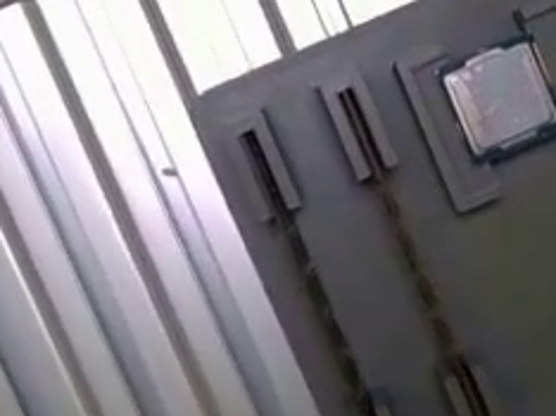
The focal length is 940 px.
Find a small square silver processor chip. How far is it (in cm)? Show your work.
Pixel: (500, 91)
Opposite edges: (484, 54), (519, 145)
Span in the image = √((519 − 484)² + (145 − 54)²) = 97 px
Real span ≈ 3.4 cm
Distance = focal length × real span ÷ span in the image = 940 × 3.4 ÷ 97 = 32.9 cm
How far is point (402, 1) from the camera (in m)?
0.341
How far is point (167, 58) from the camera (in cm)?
34.1
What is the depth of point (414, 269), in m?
0.338
